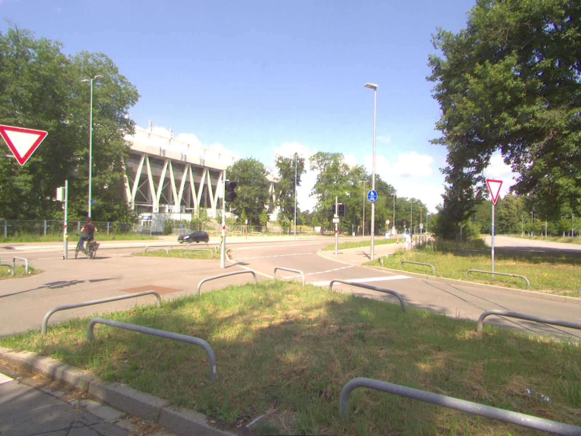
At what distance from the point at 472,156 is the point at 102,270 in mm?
16293

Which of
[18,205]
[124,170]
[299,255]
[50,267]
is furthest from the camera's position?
[124,170]

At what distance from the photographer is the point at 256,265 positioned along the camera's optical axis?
48.5ft

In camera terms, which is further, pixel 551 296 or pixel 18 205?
pixel 18 205

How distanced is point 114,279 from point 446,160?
15.9 meters

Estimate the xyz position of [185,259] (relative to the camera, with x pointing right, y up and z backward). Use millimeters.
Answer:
(-4920, -1865, -16712)

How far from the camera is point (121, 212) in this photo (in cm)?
4736

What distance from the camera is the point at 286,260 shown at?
17856 millimetres

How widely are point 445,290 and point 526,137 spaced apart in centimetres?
1344

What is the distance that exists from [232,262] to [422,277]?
7.99 meters

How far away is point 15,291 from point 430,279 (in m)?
11.2

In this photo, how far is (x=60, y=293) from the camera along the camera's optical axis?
26.2 ft

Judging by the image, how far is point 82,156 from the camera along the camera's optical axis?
51433 mm

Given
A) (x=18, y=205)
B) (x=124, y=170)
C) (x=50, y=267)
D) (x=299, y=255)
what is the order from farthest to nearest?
(x=124, y=170), (x=18, y=205), (x=299, y=255), (x=50, y=267)

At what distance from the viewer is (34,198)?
39749 millimetres

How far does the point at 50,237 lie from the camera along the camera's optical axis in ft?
123

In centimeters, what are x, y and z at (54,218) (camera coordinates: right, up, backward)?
(-2658, -7, -4067)

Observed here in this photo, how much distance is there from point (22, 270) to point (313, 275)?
8.91m

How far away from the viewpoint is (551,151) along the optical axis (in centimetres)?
1473

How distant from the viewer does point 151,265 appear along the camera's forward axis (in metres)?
13.5

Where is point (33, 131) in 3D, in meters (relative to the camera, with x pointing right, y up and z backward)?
(-5.31, 1.71, -7.51)

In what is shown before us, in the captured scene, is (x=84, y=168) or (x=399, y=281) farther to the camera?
(x=84, y=168)

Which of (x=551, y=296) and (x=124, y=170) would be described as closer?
(x=551, y=296)
